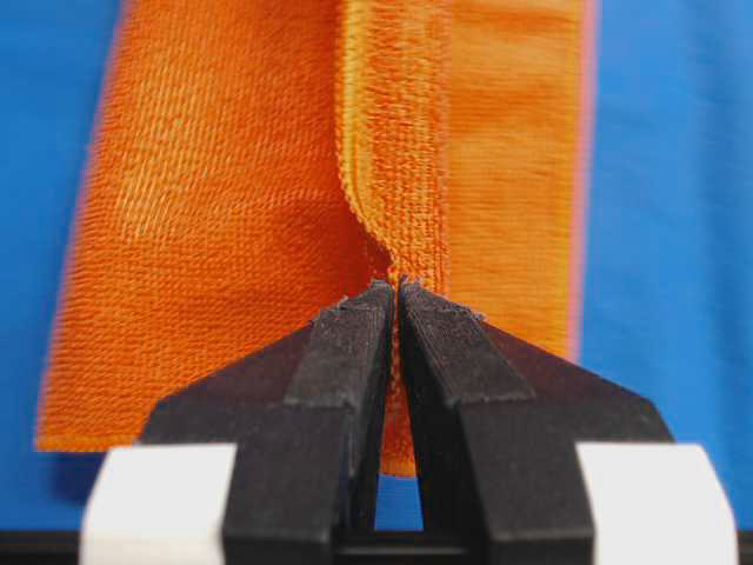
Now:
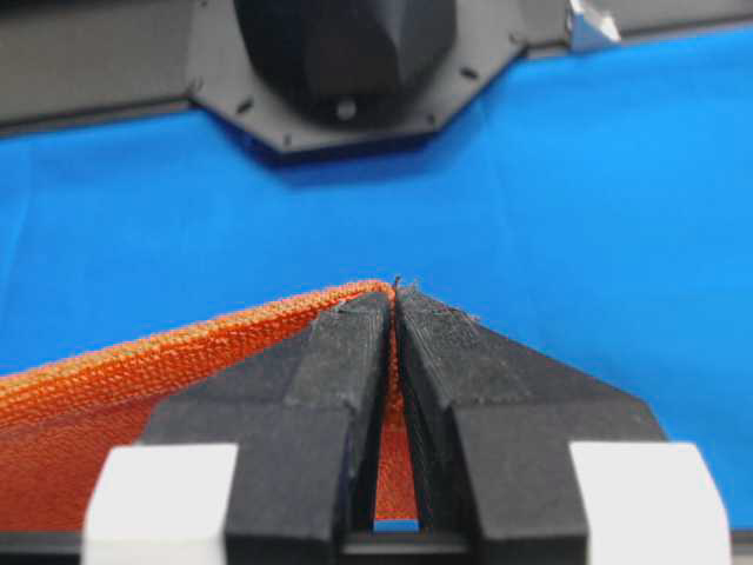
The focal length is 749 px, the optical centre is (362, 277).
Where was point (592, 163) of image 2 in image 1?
out of view
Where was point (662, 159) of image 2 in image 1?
out of view
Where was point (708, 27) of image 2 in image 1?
out of view
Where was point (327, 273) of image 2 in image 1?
out of view
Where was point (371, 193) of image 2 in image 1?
out of view
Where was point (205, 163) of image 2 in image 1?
out of view
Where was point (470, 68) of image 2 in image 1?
out of view
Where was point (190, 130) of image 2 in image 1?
out of view
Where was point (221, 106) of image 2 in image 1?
out of view
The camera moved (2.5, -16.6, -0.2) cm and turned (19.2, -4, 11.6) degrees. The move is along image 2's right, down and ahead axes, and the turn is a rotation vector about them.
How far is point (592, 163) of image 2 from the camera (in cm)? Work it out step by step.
In image 1: out of view, so can't triangulate
Estimated depth: about 39.2 cm
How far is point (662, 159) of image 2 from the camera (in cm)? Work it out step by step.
In image 1: out of view, so can't triangulate
Estimated depth: about 38.8 cm
